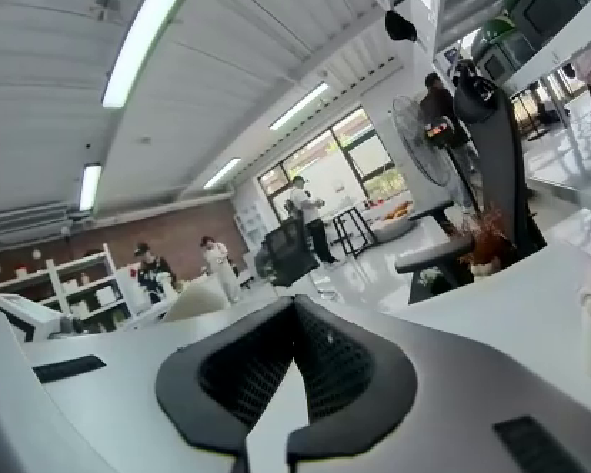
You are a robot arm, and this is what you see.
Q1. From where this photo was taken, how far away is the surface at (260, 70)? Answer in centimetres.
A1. 227.2

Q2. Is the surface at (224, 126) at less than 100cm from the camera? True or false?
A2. False.

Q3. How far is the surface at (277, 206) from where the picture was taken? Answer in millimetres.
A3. 4583

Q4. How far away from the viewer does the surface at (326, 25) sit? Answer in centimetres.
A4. 184.8

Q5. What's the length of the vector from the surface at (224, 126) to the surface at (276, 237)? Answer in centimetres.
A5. 231.5

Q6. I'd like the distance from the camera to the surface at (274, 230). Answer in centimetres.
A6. 221.3

